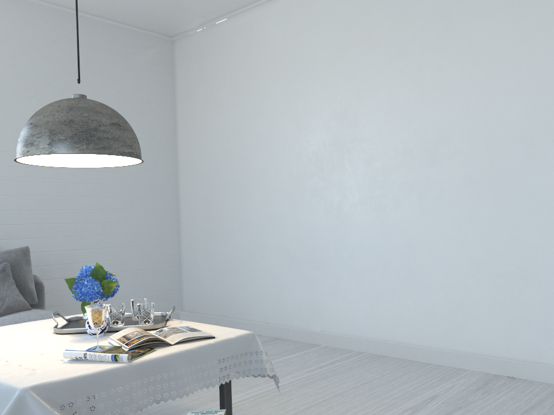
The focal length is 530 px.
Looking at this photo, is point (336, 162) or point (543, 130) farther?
point (336, 162)

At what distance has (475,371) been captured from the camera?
423cm

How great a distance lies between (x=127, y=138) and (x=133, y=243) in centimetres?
410

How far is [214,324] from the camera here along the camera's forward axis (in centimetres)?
645

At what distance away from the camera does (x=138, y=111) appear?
21.7ft

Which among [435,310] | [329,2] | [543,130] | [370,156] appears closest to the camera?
[543,130]

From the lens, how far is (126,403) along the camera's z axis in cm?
204

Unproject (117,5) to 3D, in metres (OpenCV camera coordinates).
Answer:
(-1.74, -2.21, 5.92)

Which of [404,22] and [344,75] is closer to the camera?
[404,22]

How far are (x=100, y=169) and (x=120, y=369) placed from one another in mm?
4512

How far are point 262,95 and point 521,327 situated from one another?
11.5ft

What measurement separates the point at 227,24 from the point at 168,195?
7.29 ft

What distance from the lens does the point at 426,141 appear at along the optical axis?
15.1 feet

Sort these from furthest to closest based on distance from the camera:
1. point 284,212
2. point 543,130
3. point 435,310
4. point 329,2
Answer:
point 284,212, point 329,2, point 435,310, point 543,130

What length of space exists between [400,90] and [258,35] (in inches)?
77.6

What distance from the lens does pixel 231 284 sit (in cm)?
628

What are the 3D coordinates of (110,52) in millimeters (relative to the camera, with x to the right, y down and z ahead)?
(-1957, -1829, 6361)

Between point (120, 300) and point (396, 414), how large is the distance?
12.9ft

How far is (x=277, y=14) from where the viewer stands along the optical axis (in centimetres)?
576

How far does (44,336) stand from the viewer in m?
2.71

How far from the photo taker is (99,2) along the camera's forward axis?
5828 mm

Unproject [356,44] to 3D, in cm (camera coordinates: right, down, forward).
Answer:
(75, -154, 508)

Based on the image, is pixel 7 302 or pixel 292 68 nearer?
pixel 7 302
